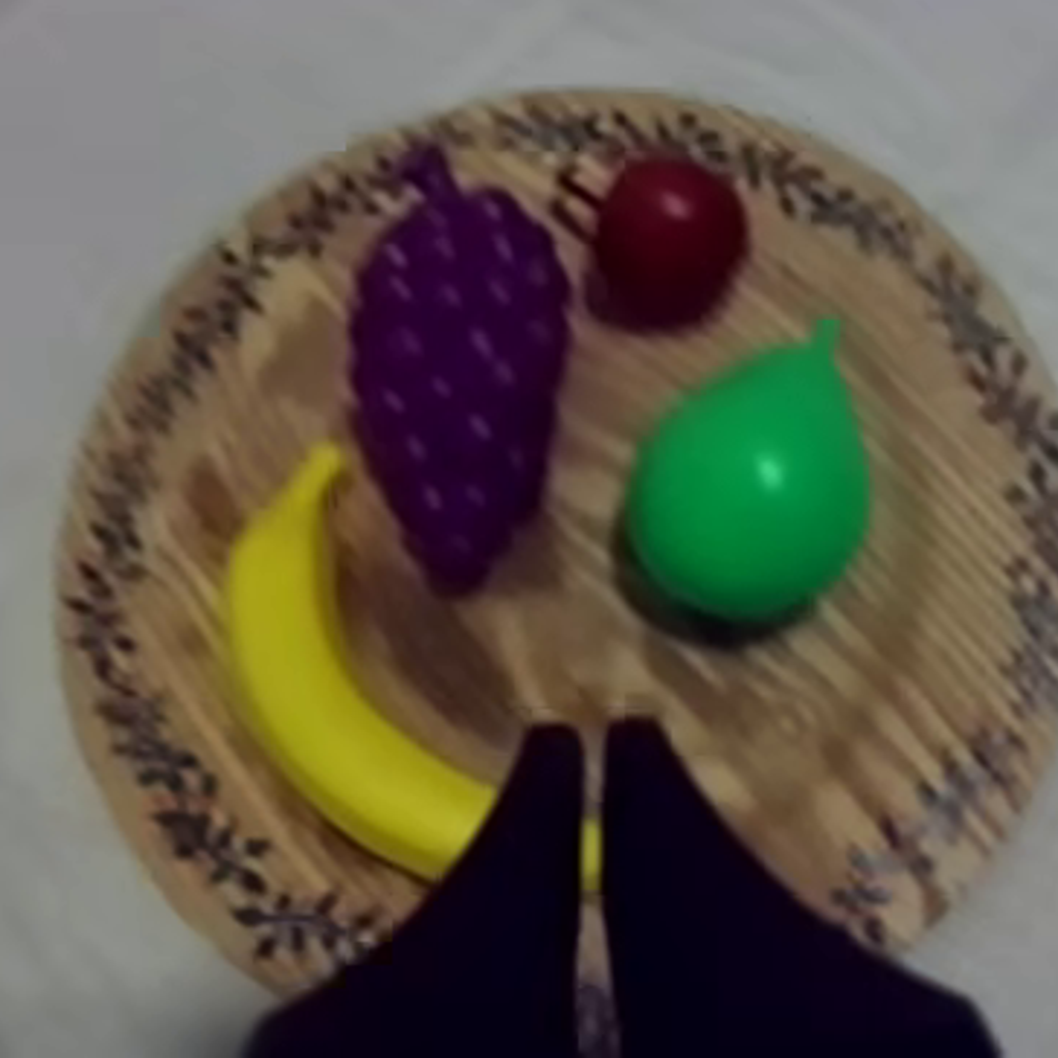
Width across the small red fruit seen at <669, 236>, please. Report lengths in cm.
4.8 centimeters
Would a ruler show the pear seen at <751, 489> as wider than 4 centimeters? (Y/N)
Y
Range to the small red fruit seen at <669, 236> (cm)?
33.5 centimeters
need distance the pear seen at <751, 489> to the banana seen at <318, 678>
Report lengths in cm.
12.7 centimeters
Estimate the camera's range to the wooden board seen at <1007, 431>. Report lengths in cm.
34.5 centimeters
